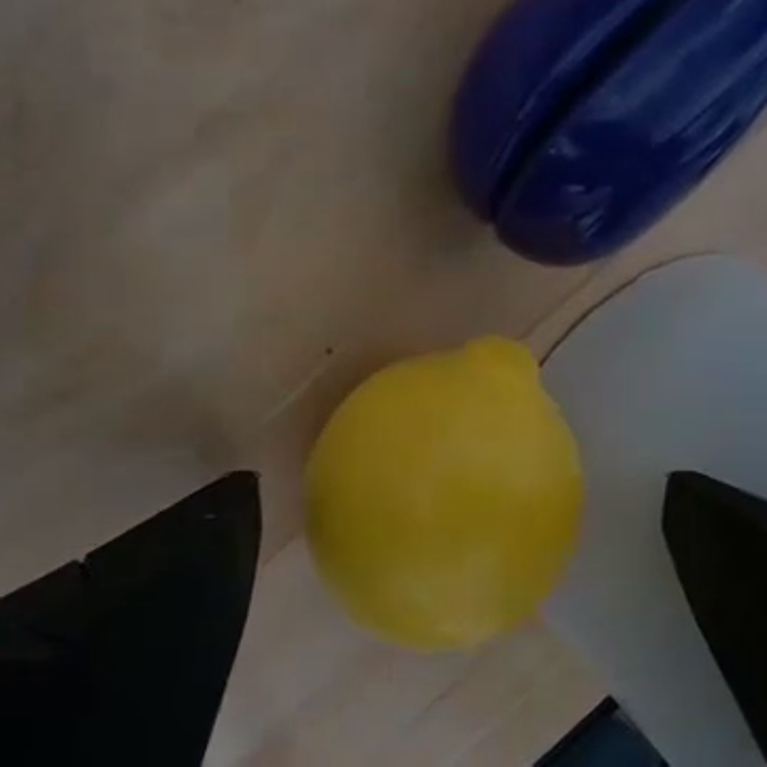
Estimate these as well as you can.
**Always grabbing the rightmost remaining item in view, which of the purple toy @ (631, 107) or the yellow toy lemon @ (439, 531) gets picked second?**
The yellow toy lemon.

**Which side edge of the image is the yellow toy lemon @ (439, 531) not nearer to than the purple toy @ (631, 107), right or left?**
Right.

